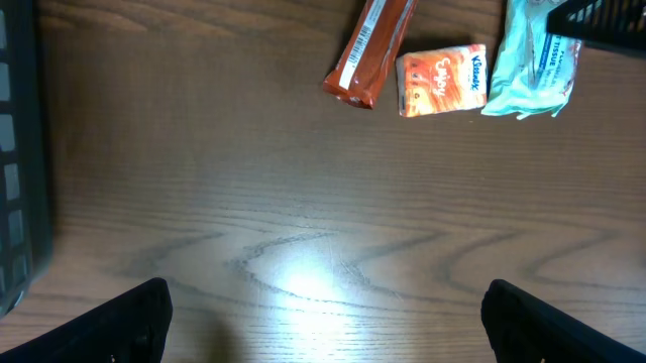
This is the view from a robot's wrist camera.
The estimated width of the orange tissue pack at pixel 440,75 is 5.1 centimeters.
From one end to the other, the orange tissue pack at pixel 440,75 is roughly 7.6 centimeters.
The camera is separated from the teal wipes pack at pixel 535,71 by 27.3 centimeters.
